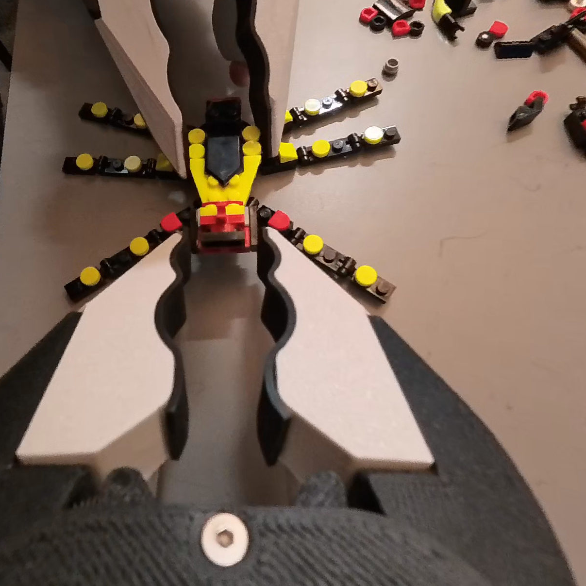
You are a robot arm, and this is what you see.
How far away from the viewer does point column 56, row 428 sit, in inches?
About 2.5 inches.
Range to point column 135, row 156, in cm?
About 17.9 centimeters.
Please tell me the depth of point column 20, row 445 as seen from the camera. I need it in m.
About 0.059 meters.
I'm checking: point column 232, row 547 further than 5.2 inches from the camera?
No.
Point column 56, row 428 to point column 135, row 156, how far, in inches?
About 6.0 inches.
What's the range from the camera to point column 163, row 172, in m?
About 0.171 meters.
